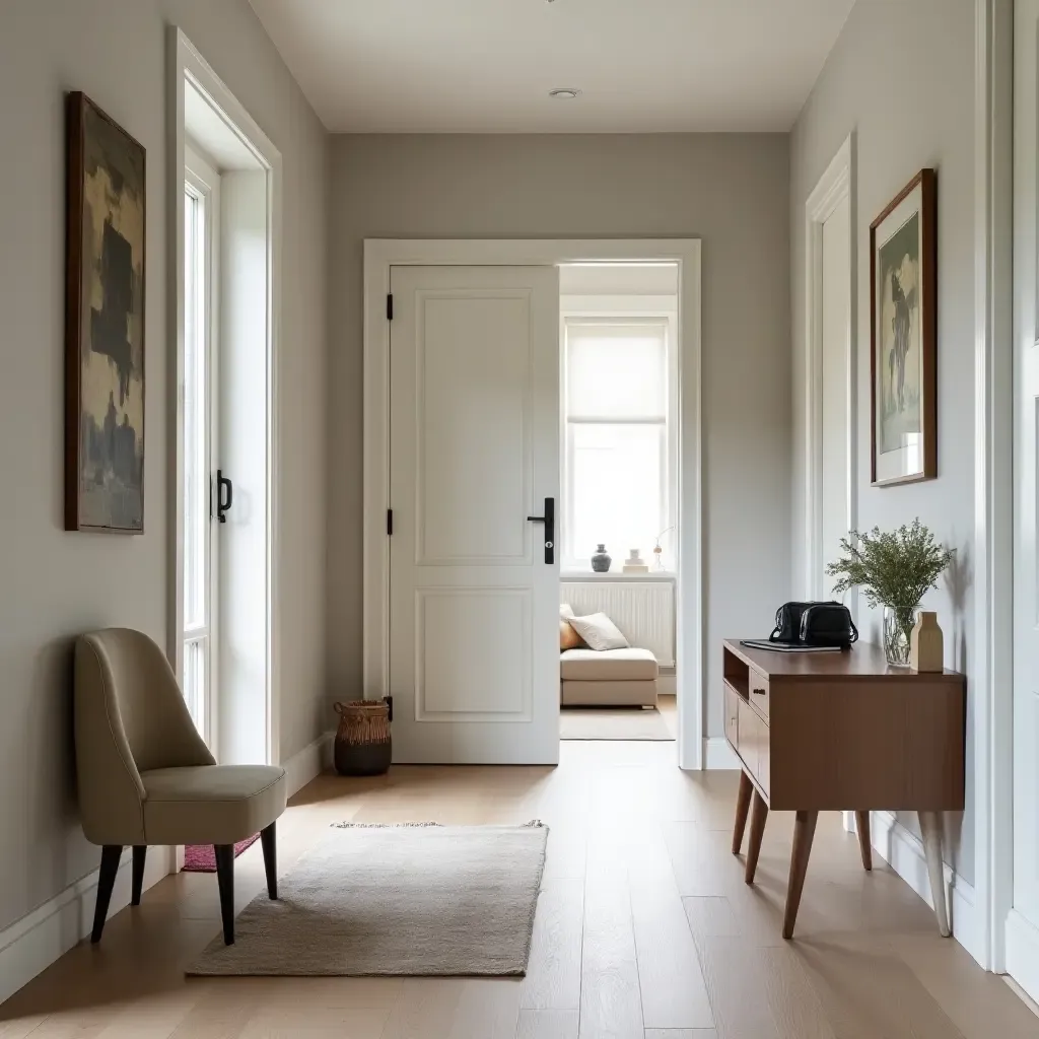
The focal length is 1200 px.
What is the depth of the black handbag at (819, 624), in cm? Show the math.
Edge pixels: (770, 634), (858, 639)
Real span ≈ 26.1 cm
Span in pixels = √((858 − 770)² + (639 − 634)²) = 88 px
Distance from the camera = focal length × real span / span in pixels = 1200 × 26.1 / 88 = 355.9 cm
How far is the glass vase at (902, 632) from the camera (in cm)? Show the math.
Edge pixels: (901, 607), (896, 666)
Real span ≈ 15.8 cm
Span in pixels = √((901 − 896)² + (666 − 607)²) = 59 px
Distance from the camera = focal length × real span / span in pixels = 1200 × 15.8 / 59 = 321.4 cm
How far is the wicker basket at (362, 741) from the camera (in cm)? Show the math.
Edge pixels: (362, 700), (362, 776)
Real span ≈ 32.0 cm
Span in pixels = 776 − 700 = 76 px
Distance from the camera = focal length × real span / span in pixels = 1200 × 32.0 / 76 = 505.3 cm
